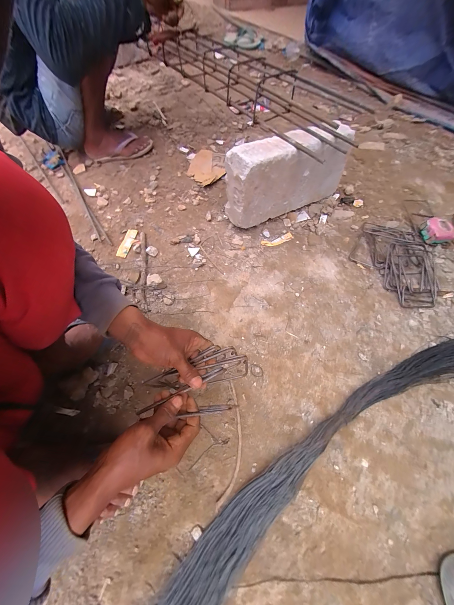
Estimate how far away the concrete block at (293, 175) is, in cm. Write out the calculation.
Edge pixels: (226, 181), (350, 147)
True size ≈ 39.0 cm
Size in pixels = √((350 - 226)² + (181 - 147)²) = 129 px
Focal length ≈ 210 px
Distance = focal length × true size / size in pixels = 210 × 39.0 / 129 = 63.5 cm
